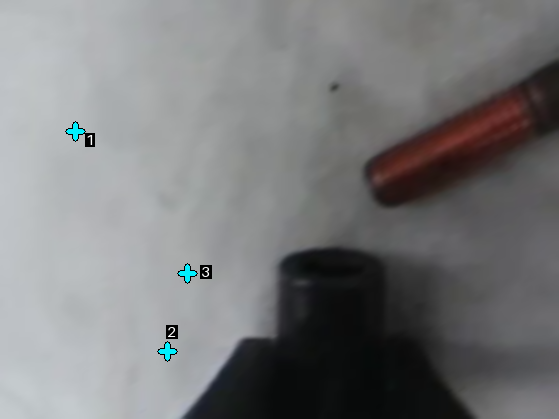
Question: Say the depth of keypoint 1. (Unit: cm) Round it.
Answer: The camera is 14cm from keypoint 1.

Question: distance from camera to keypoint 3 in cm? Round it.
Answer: That's 14cm.

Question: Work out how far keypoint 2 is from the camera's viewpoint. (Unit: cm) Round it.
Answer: It's 14cm away.

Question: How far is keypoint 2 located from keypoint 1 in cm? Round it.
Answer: Straight line: 5cm.

